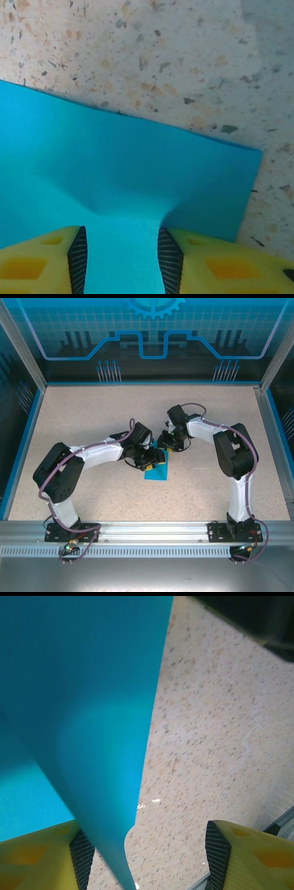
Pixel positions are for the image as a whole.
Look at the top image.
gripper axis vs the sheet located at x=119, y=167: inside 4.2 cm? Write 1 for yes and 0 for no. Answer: 1
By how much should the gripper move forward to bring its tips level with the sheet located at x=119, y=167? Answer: Approximately 8 mm
